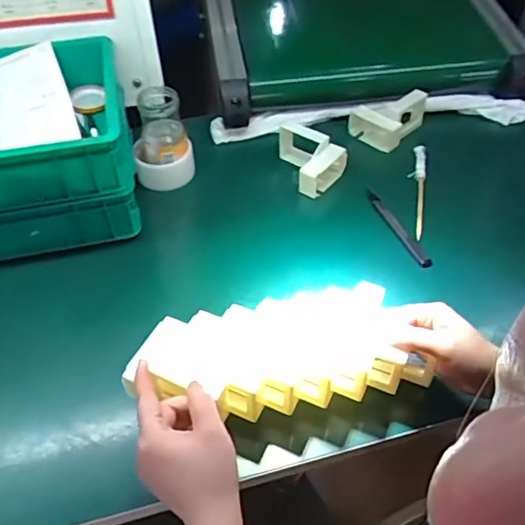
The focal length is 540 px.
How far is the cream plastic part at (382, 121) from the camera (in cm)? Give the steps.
Edge pixels: (348, 132), (425, 108)
Actual size across the view ≈ 12.4 cm
Size in the image = sqrt((425 - 348)^2 + (132 - 108)^2) = 81 px
Distance = focal length * actual size / size in the image = 540 * 12.4 / 81 = 82.7 cm
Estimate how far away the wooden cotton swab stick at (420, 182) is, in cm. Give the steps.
Edge pixels: (417, 145), (417, 241)
Actual size across the view ≈ 13.3 cm
Size in the image = 241 - 145 = 96 px
Distance = focal length * actual size / size in the image = 540 * 13.3 / 96 = 74.8 cm
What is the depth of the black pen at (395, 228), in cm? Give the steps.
Edge pixels: (367, 189), (429, 267)
Actual size across the view ≈ 12.9 cm
Size in the image = sqrt((429 - 367)^2 + (267 - 189)^2) = 100 px
Distance = focal length * actual size / size in the image = 540 * 12.9 / 100 = 69.7 cm
